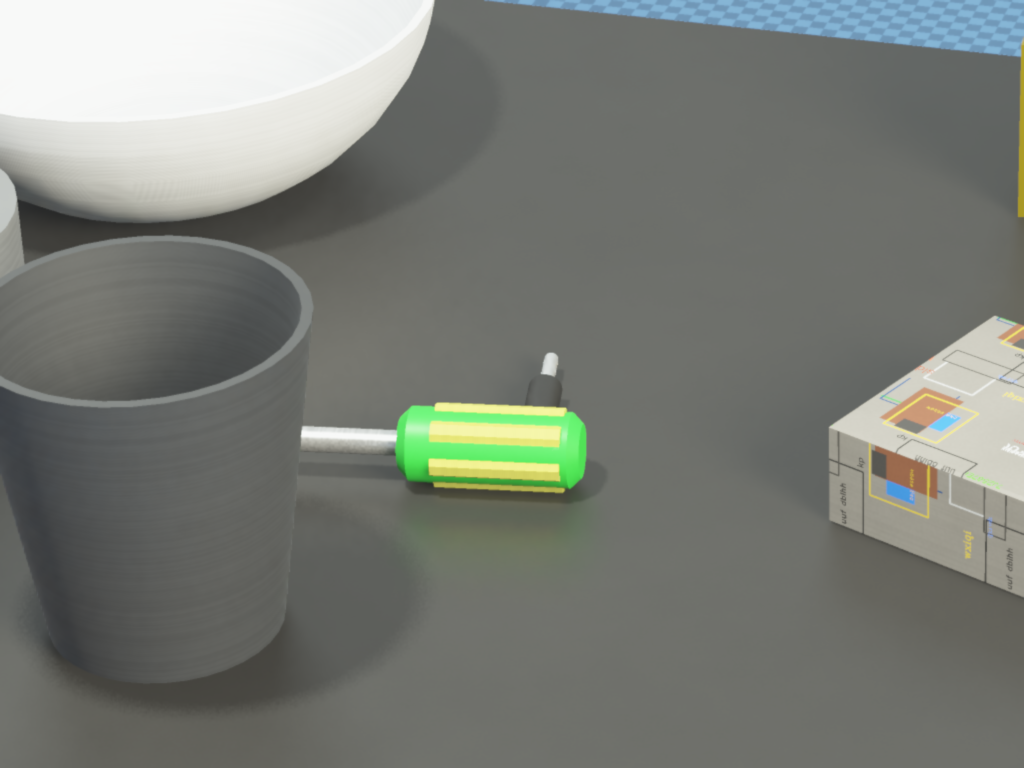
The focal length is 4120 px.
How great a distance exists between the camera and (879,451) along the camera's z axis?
1.102m

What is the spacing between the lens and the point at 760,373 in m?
1.198

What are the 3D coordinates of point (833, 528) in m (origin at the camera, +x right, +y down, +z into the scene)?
(0.088, 0.039, 1.123)

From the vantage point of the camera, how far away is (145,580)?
3.445ft

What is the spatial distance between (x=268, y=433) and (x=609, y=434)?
0.158 meters

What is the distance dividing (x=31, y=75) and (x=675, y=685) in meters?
0.403

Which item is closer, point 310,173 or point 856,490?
point 856,490

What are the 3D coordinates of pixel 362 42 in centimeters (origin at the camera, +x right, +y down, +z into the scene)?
(-4.9, -11.2, 134.7)

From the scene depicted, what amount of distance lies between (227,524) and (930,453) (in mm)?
190

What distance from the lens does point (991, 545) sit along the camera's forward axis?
42.84 inches

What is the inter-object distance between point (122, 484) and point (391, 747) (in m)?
0.095

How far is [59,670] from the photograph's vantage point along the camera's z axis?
107.9 cm

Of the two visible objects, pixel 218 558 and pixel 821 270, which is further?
pixel 821 270

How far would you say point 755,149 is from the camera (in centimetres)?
132.4

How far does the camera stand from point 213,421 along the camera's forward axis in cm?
102.5

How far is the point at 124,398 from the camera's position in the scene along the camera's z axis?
3.626 ft
